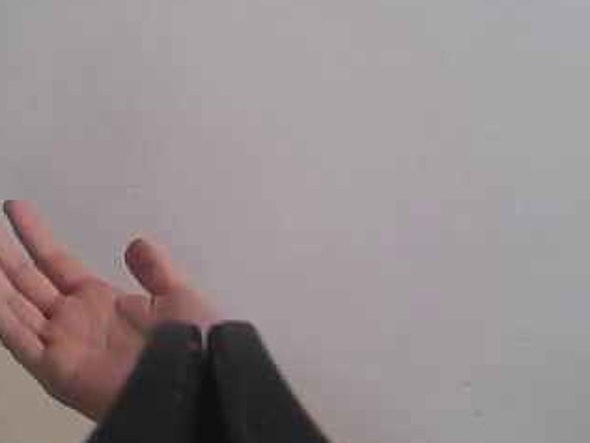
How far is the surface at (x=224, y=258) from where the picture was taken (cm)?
70.0 centimetres
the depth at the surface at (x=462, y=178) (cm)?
66.5 centimetres
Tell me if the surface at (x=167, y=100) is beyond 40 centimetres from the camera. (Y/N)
Y
